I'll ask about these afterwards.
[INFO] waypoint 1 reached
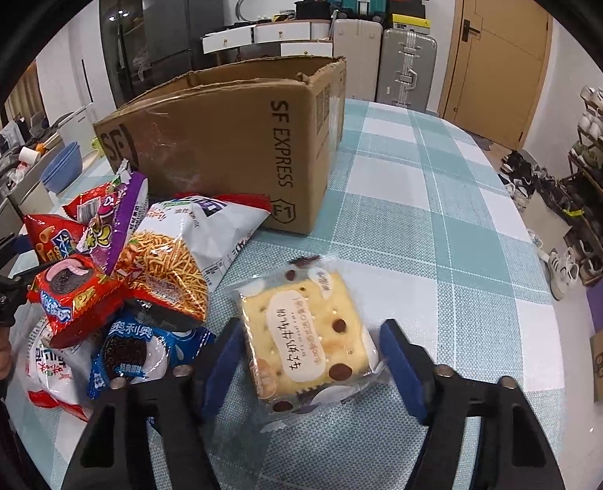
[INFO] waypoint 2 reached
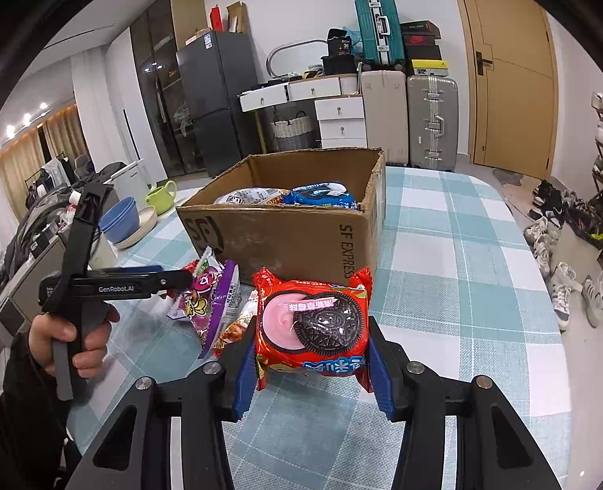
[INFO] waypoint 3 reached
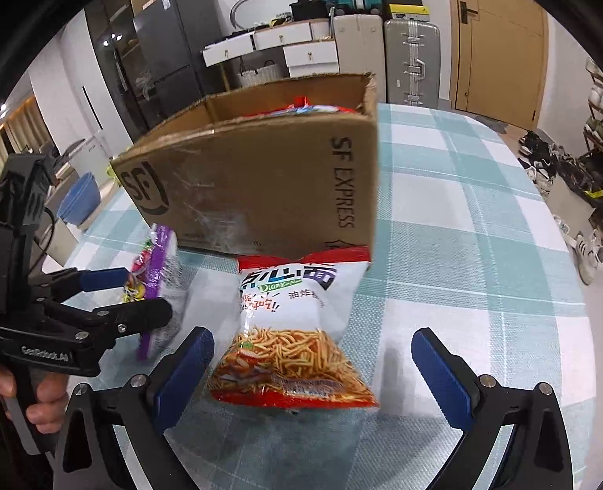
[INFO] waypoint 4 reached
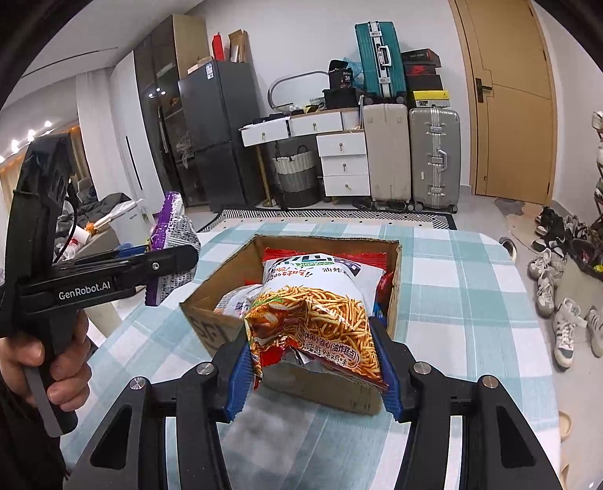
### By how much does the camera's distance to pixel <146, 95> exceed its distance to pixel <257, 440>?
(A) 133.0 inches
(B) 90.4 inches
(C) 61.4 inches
B

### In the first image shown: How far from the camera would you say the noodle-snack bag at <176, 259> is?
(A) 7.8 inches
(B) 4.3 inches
B

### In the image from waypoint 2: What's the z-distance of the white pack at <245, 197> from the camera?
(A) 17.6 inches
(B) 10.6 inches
B

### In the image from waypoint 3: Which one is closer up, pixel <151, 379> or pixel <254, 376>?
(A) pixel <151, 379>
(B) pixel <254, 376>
A

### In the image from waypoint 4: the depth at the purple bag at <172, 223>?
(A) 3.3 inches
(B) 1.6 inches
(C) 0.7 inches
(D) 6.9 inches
D

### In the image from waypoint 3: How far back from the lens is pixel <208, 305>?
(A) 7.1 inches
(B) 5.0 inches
A

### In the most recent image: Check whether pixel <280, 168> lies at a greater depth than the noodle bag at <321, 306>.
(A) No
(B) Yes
B

